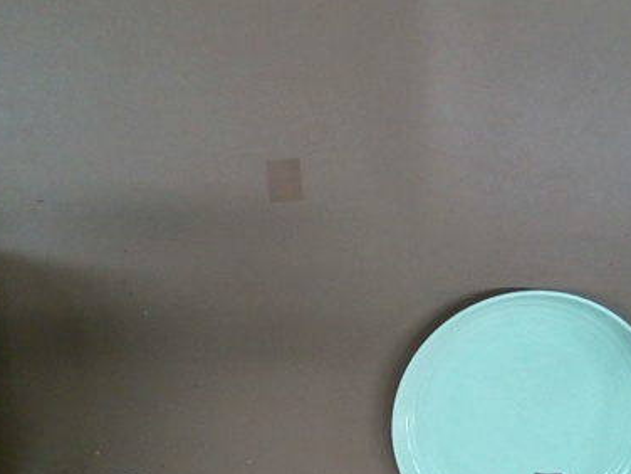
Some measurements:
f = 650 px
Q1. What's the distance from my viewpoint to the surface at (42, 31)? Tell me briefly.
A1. The surface at (42, 31) sits 47.3 cm from the camera.

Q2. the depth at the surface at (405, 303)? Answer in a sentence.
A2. The camera is separated from the surface at (405, 303) by 46.8 cm.

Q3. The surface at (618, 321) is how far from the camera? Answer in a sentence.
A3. By my estimate, the surface at (618, 321) is 42.9 cm from the camera.

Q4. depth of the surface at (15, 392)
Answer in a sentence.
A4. The surface at (15, 392) lies at roughly 50.8 cm from the camera.

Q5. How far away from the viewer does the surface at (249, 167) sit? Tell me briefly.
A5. The depth of the surface at (249, 167) is 46.8 cm.

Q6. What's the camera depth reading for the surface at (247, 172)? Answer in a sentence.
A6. The camera sees the surface at (247, 172) at a depth of 46.9 cm.

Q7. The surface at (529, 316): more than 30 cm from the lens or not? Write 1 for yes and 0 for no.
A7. 1

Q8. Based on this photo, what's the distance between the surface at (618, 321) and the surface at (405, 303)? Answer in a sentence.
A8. The estimated distance from the surface at (405, 303) to the surface at (618, 321) is 14.9 cm.

